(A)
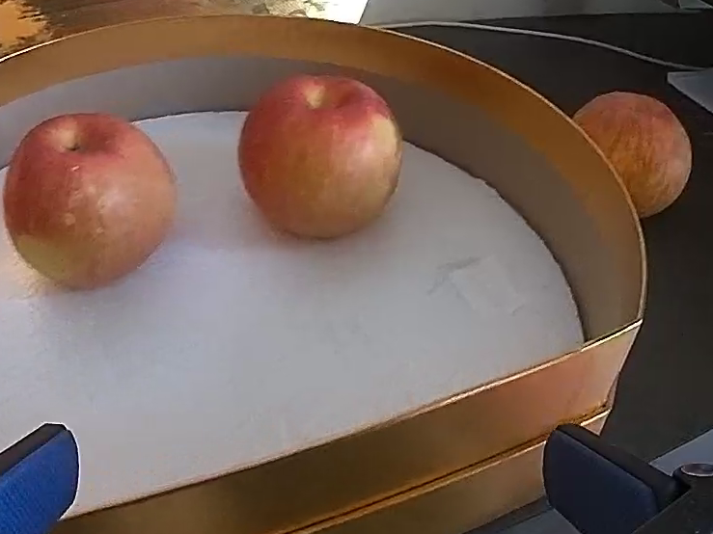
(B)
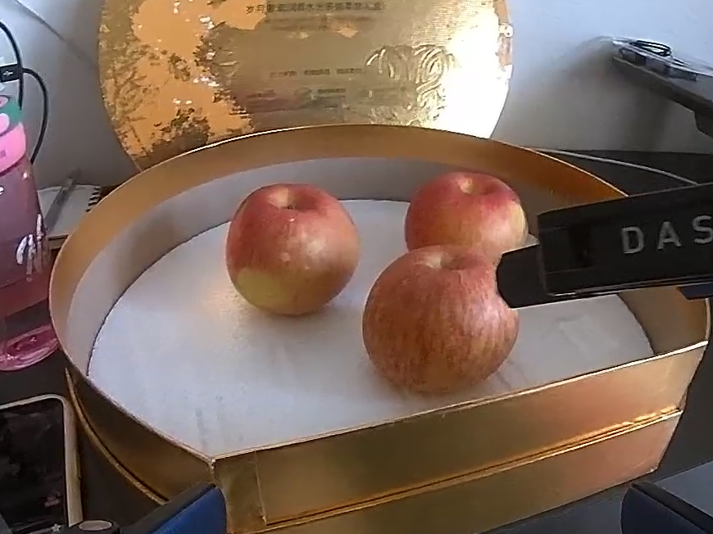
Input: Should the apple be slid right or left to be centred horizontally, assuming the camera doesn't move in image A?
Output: right
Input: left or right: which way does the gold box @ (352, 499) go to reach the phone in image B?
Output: left
